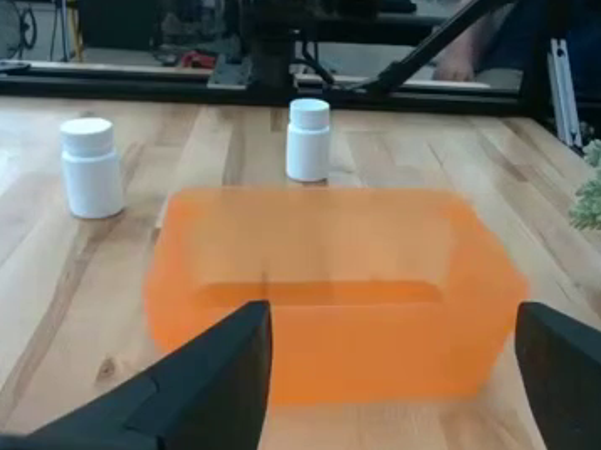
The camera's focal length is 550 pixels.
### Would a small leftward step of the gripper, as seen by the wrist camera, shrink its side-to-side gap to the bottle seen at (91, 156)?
yes

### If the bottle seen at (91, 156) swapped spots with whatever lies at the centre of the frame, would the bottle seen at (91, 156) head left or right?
right

